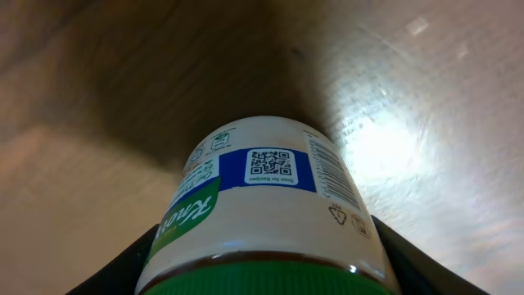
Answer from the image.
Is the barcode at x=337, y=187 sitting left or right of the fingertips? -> right
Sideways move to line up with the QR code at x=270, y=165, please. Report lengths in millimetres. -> 3 to the right
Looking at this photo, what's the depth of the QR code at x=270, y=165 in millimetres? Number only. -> 66
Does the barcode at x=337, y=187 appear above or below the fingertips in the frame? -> above
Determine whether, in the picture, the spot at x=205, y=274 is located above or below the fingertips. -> below
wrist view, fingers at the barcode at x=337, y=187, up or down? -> up
